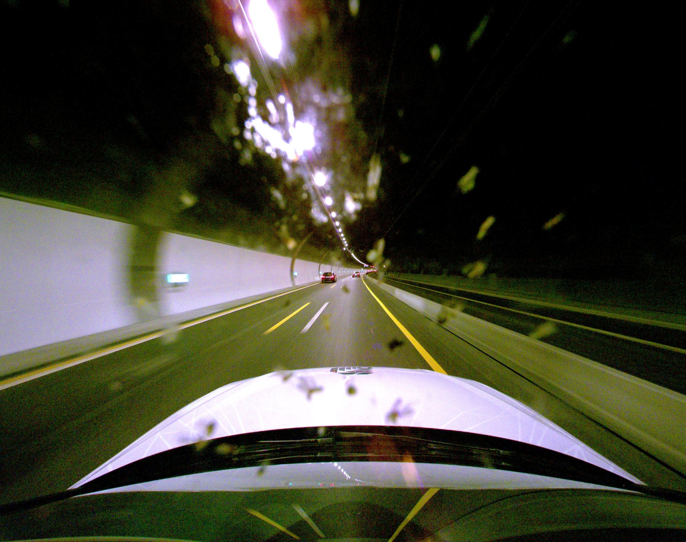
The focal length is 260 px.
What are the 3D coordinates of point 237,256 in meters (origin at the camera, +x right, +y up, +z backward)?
(-6.51, 0.76, -15.11)

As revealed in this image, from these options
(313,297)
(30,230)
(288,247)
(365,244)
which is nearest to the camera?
(30,230)

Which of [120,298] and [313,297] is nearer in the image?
[120,298]

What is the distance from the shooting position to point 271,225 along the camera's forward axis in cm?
1783

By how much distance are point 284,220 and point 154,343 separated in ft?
47.9

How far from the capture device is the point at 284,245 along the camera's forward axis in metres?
22.9

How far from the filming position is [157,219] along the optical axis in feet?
28.5

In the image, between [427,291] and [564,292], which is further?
[427,291]

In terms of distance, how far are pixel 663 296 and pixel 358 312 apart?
31.6ft

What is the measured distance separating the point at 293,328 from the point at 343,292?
1194cm

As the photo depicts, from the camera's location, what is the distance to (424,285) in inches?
1039

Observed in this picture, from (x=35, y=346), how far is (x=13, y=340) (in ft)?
1.15

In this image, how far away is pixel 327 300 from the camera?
45.1ft

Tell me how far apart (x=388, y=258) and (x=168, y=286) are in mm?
66701

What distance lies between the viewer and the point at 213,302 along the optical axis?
12252 mm

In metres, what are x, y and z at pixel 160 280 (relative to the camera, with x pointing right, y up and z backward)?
(-6.70, -0.40, -9.16)

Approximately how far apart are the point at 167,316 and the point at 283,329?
16.1 ft

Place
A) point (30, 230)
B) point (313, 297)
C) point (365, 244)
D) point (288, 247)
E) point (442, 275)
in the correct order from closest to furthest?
point (30, 230), point (313, 297), point (288, 247), point (442, 275), point (365, 244)

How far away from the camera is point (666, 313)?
7.72 m

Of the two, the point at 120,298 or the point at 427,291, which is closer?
the point at 120,298

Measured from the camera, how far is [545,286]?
43.1 ft

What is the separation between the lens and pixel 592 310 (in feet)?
29.5

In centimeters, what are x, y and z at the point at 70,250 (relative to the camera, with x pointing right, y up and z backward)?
(-676, 45, -626)
